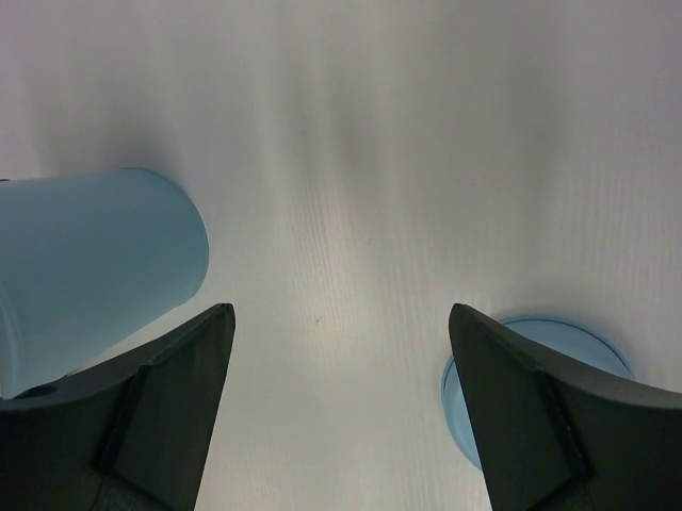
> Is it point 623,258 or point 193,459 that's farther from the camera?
point 623,258
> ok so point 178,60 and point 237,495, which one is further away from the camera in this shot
point 237,495
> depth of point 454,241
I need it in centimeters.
23.9 cm
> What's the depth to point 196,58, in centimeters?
25.0 cm
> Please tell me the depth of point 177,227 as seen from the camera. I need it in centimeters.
25.6 cm
